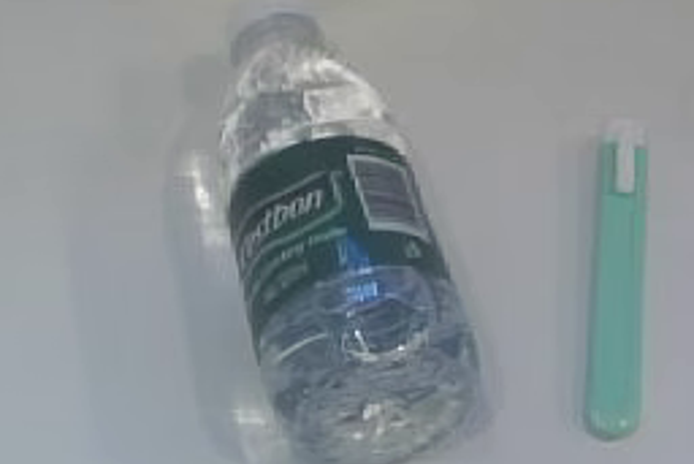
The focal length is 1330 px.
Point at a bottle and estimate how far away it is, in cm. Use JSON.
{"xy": [361, 335], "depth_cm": 35.9}
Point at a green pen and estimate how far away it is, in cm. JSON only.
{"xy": [622, 221], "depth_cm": 44.1}
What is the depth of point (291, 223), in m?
0.38
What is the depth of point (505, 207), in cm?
45.3
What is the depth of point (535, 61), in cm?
49.8
